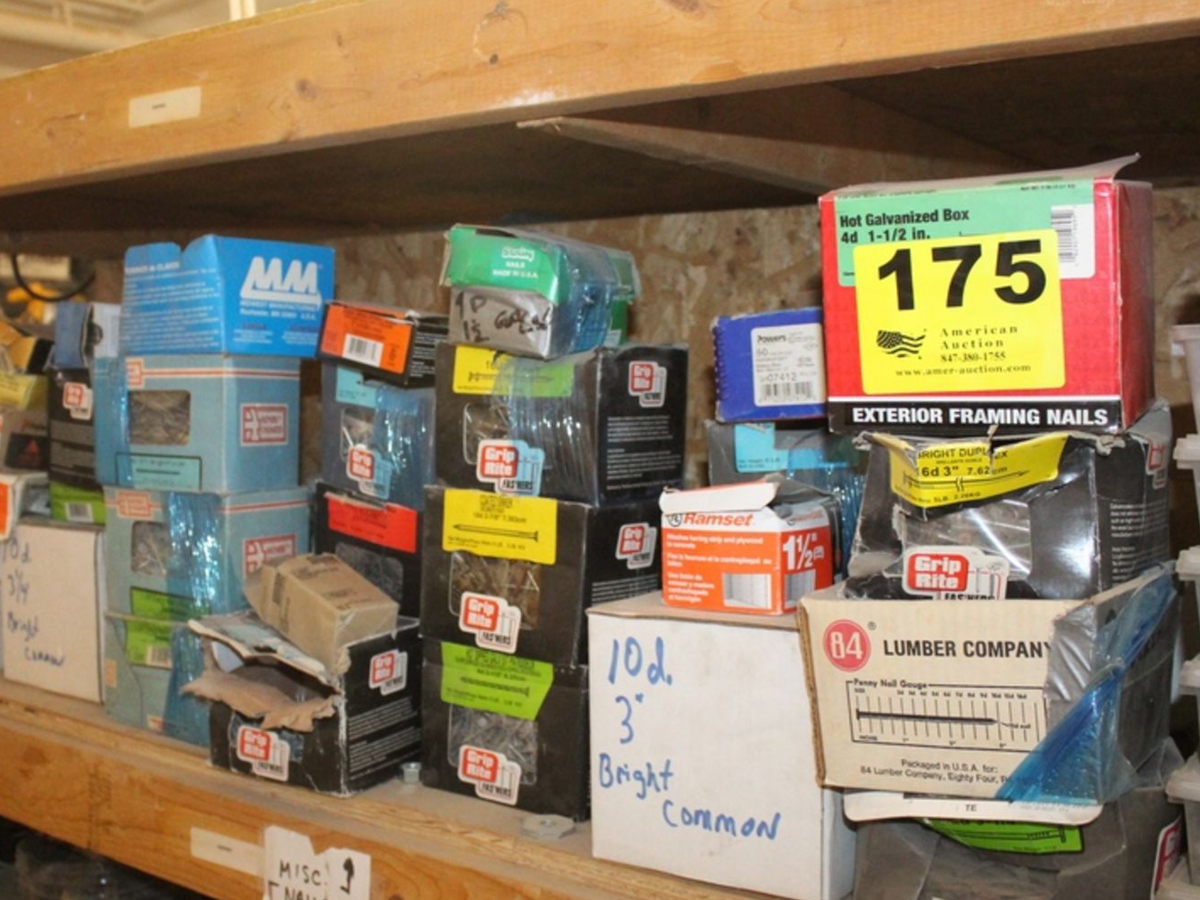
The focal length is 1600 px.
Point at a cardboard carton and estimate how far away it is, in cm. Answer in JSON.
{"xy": [977, 683], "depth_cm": 79.0}
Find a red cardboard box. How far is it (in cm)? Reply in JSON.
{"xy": [990, 303], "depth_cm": 80.1}
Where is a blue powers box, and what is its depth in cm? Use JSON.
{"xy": [225, 298], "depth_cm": 117.7}
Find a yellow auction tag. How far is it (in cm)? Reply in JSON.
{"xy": [960, 314], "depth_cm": 80.9}
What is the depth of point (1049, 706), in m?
0.774
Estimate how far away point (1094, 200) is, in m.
0.774
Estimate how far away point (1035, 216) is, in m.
0.788
